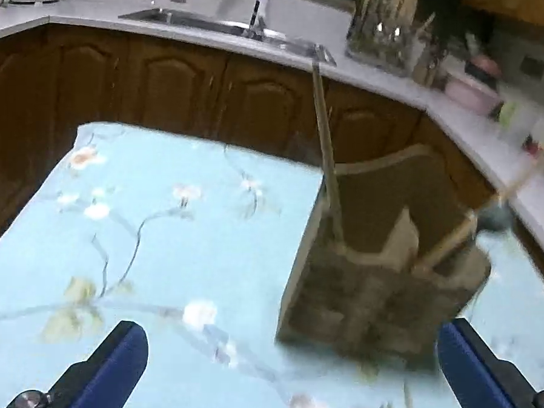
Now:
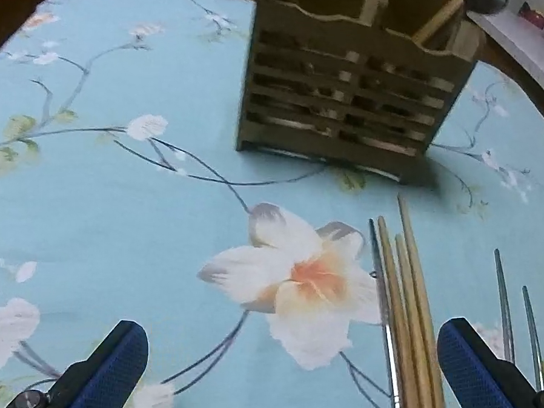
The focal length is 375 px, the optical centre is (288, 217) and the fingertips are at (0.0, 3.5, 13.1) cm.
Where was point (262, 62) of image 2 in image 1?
[308, 286]
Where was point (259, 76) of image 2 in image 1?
[304, 295]
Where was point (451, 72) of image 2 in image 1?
[459, 296]
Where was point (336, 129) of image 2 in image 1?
[360, 336]
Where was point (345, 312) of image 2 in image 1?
out of view
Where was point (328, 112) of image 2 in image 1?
[355, 324]
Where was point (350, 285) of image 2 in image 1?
out of view
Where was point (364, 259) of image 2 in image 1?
out of view
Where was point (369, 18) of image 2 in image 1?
[400, 261]
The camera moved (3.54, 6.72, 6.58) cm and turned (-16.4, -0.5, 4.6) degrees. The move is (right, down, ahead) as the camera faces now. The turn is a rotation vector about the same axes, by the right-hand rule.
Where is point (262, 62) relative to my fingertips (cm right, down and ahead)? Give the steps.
Match in image 1: (308, 286)
Lens distortion: too large to triangulate
Depth by eye ≈ 22.1 cm
Right of the camera ≈ -1.6 cm
Down from the camera ≈ -9.8 cm
From the fingertips = (right, down, depth) - fingertips = (-1.6, -9.8, 22.1) - (0.0, 3.5, 13.1) = (-1.6, -13.3, 9.0) cm
Would closing now pinch that exact spot? no
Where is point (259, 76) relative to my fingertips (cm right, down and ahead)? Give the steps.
Match in image 1: (304, 295)
Lens distortion: too large to triangulate
Depth by eye ≈ 23.0 cm
Right of the camera ≈ -1.9 cm
Down from the camera ≈ -9.2 cm
From the fingertips = (right, down, depth) - fingertips = (-1.9, -9.2, 23.0) - (0.0, 3.5, 13.1) = (-1.9, -12.7, 9.9) cm
Would closing now pinch that exact spot? no
